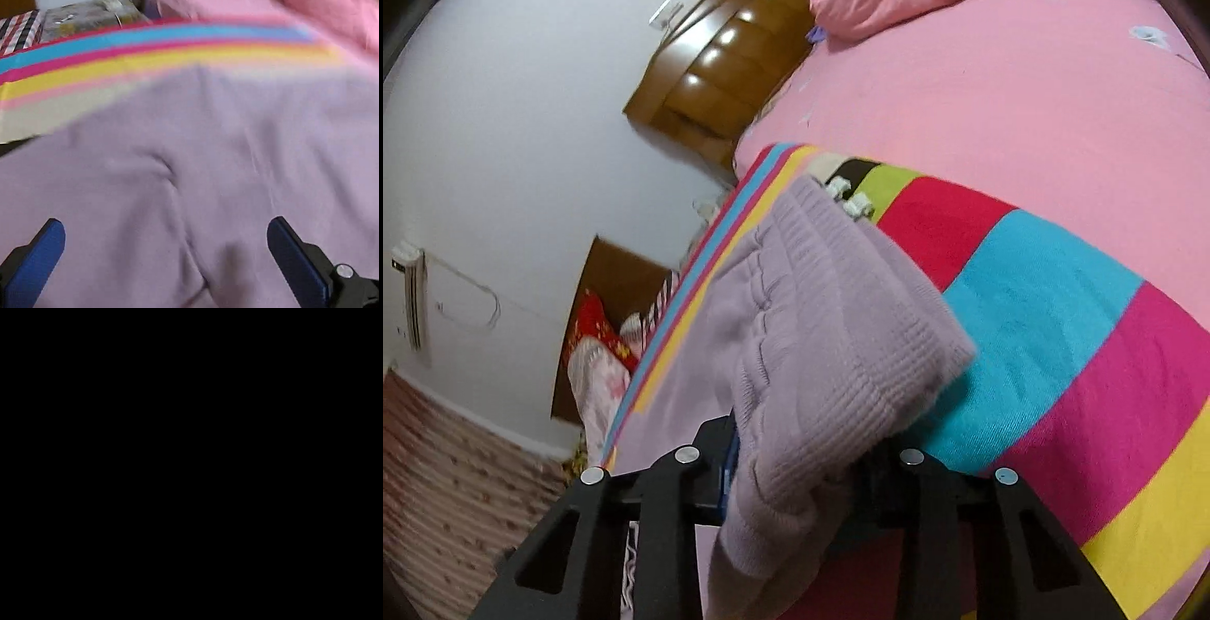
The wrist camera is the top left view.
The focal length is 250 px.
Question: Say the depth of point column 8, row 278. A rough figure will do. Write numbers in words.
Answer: Fifty-six millimetres

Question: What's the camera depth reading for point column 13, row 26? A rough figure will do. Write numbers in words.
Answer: Eight hundred sixty-four millimetres

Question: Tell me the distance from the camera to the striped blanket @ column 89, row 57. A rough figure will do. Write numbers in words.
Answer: Three hundred three millimetres

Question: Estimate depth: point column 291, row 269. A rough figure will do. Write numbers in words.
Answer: Eighty-eight millimetres

